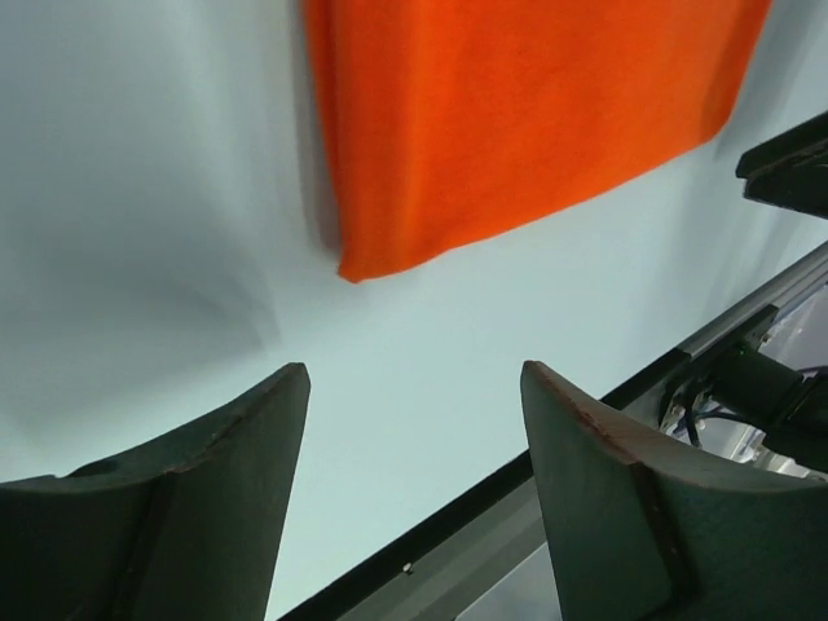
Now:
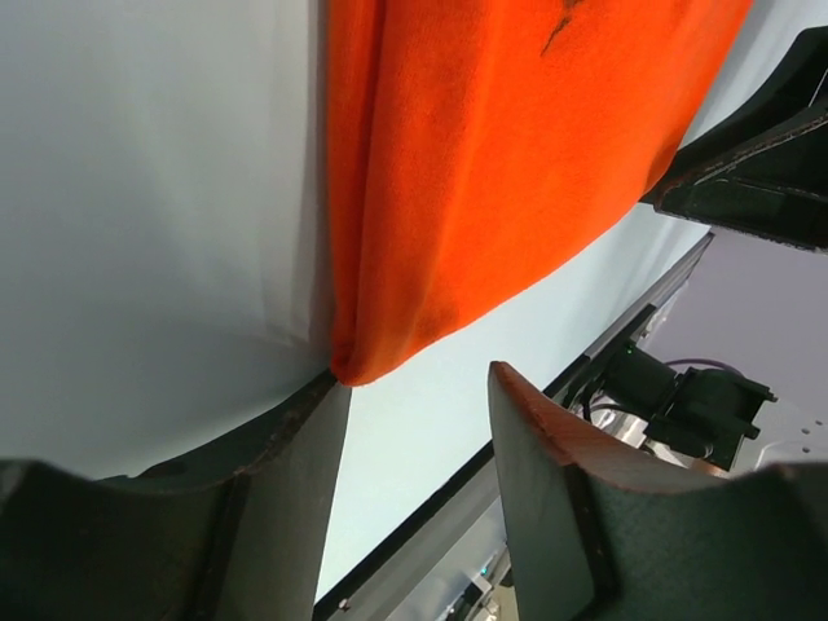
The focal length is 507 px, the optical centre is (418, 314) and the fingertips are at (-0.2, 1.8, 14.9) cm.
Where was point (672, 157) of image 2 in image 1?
[735, 104]
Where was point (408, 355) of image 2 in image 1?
[409, 263]
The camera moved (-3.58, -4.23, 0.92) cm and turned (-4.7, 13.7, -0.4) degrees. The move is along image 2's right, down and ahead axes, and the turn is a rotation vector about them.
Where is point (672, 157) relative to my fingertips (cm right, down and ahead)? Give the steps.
Match in image 1: (735, 104)
Lens distortion: small
With the camera's turn undone = (735, 104) rotated by (4.7, -13.7, 0.4) degrees = (595, 82)
Shift in x = 595 - 672 = -77 px
Pixels from centre = 595 - 418 = 177 px
Depth = (focal length * move right - pixels from centre * move ahead) / shift = (507 * (-3.58) - 177 * 0.92) / (-77) = (-1815.06 - 162.84) / (-77) = -1977.9 / (-77) = 25.7 cm
Right of the camera ≈ 13.0 cm
Down from the camera ≈ -8.1 cm
Offset = (right, down, depth) - fingertips = (13.0, -8.1, 25.7) - (-0.2, 1.8, 14.9) = (13.2, -9.9, 10.8) cm
Between the fingers? no
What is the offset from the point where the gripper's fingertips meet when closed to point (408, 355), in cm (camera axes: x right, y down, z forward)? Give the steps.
Match in image 1: (409, 263)
Lens distortion: small
With the camera's turn undone = (409, 263) rotated by (4.7, -13.7, 0.4) degrees = (284, 217)
Shift in y = 217 - 355 = -138 px
Pixels from centre = 217 - 314 = -97 px
Depth = (focal length * move down - pixels from centre * move ahead) / shift = (507 * (-4.23) - (-97) * 0.92) / (-138) = (-2144.61 - (-89.24)) / (-138) = -2055.37 / (-138) = 14.9 cm
Right of the camera = (x - centre x) * depth / focal length = (408 - 418) * 14.9 / 507 = -0.3 cm
Down from the camera = (y - centre y) * depth / focal length = (355 - 314) * 14.9 / 507 = 1.2 cm
Offset = (right, down, depth) - fingertips = (-0.3, 1.2, 14.9) - (-0.2, 1.8, 14.9) = (-0.1, -0.6, 0.0) cm
Between the fingers? yes
